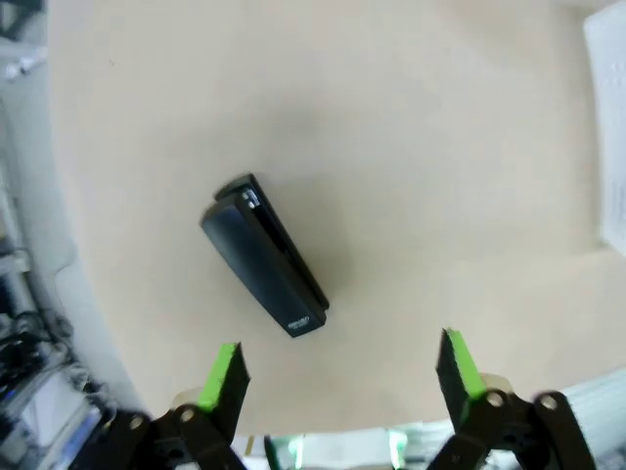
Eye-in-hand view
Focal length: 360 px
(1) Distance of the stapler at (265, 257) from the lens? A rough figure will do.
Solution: The stapler at (265, 257) sits about 9 in away.
